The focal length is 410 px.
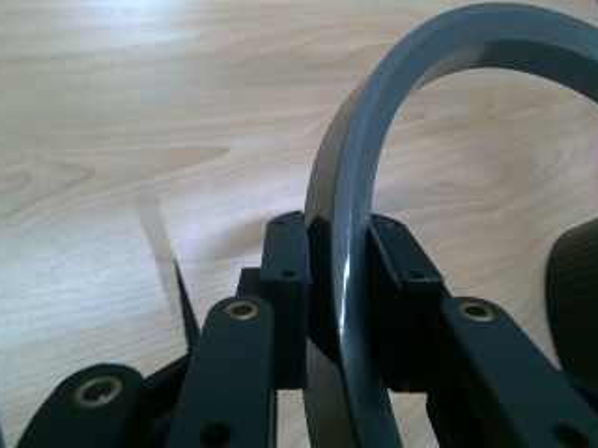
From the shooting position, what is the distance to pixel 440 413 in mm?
72

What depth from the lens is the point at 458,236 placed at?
0.29m

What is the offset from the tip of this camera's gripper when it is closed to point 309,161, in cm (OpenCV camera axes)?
(-0.3, -4.7, 14.1)

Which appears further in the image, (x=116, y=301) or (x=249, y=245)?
(x=249, y=245)

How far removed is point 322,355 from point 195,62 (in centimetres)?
21.4

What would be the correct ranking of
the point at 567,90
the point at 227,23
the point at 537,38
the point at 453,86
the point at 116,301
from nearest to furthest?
the point at 537,38 → the point at 116,301 → the point at 227,23 → the point at 453,86 → the point at 567,90

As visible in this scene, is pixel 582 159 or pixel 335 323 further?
pixel 582 159

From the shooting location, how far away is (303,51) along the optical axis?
288mm

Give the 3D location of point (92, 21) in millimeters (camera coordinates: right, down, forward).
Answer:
(-115, -112, 223)

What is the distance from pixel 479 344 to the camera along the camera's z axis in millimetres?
63

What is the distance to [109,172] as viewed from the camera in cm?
19.8

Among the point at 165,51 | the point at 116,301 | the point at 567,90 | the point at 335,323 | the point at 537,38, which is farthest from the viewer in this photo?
the point at 567,90

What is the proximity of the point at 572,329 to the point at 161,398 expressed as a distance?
31.2 cm

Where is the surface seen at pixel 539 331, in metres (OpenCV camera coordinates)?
(0.174, 0.078, 0.294)

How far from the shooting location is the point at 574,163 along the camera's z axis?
0.40 meters

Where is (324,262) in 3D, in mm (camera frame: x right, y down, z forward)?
(5, 8, 87)

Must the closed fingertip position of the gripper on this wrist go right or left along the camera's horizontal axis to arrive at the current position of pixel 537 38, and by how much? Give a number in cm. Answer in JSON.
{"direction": "right", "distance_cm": 7.2}

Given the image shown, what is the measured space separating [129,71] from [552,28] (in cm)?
19.9

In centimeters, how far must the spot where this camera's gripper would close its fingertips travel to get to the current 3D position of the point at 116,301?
11.5

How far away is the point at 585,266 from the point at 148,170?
12.00 inches

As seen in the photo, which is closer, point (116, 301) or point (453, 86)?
point (116, 301)

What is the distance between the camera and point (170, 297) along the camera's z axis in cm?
19.0

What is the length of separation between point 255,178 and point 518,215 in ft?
0.75

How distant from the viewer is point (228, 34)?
263 millimetres

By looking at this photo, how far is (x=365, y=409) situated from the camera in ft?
0.25

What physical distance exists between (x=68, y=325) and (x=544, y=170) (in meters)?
0.39

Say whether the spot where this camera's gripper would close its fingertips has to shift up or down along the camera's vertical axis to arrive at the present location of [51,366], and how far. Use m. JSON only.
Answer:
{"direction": "down", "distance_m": 0.050}
